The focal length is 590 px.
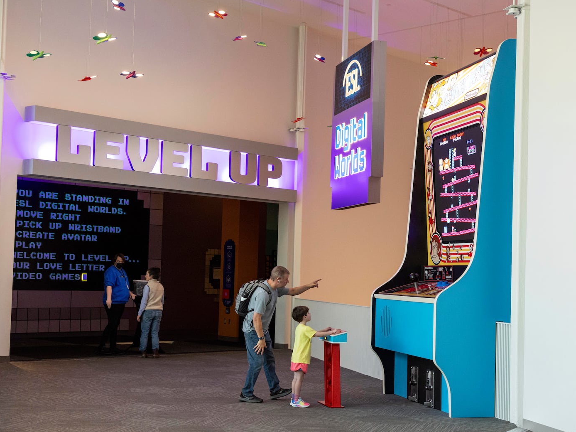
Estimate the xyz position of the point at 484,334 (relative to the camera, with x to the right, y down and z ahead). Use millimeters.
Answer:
(1662, 1003, 4985)

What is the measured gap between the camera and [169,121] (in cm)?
823

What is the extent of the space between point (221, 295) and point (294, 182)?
272 centimetres

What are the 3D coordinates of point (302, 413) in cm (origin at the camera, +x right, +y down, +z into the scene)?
(12, 164, 489)

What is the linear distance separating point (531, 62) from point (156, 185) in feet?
16.2

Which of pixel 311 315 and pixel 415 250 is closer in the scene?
pixel 415 250

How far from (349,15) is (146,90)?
127 inches

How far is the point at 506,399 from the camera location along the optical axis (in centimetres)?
485

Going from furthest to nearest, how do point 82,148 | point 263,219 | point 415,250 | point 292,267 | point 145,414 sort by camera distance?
point 263,219 → point 292,267 → point 82,148 → point 415,250 → point 145,414

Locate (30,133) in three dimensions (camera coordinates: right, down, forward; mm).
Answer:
(-3165, -1008, 7239)

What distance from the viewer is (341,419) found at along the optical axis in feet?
15.5

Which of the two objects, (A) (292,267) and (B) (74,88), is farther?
(A) (292,267)

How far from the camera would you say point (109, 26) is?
7818 millimetres

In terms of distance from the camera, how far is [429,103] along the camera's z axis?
19.6 feet

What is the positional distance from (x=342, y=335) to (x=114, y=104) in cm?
459

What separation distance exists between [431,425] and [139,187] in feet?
16.2

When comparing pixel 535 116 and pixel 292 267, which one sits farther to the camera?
pixel 292 267

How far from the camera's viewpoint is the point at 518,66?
494cm

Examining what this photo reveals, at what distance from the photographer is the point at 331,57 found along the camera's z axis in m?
9.55

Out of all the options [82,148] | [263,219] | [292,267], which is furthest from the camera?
[263,219]

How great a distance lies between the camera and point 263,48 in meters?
9.02

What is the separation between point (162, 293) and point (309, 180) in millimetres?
2881

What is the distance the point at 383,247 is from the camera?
9994mm
